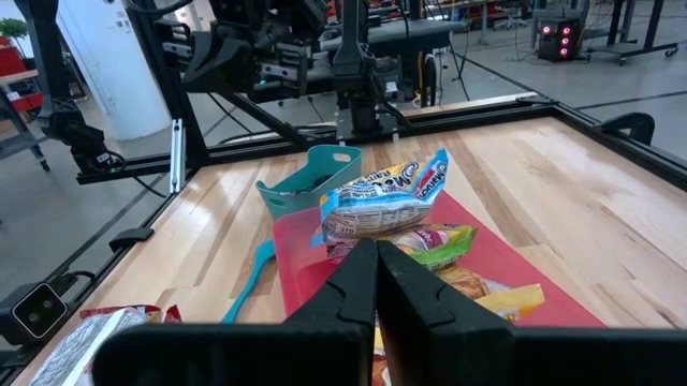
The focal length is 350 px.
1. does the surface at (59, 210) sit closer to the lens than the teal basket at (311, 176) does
No
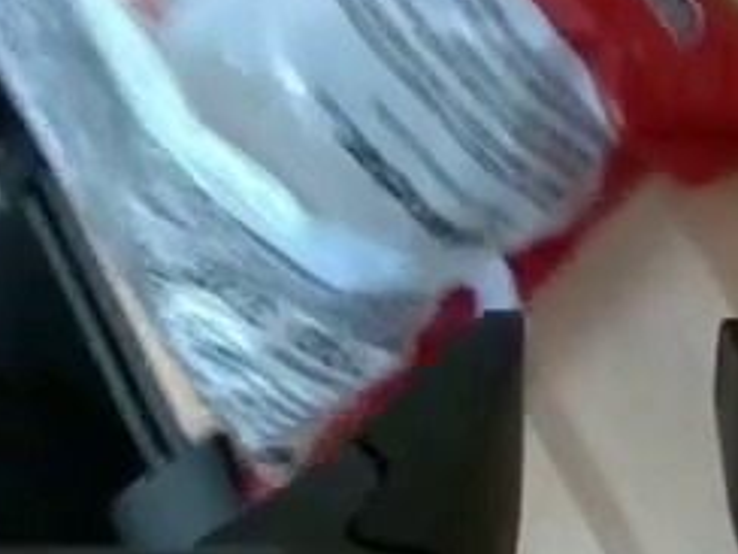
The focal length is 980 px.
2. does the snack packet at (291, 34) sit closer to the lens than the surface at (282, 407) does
Yes
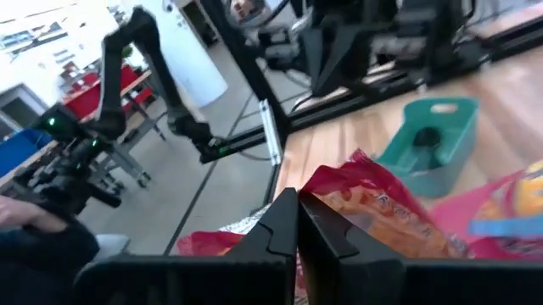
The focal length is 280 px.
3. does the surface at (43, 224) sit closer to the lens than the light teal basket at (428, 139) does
No
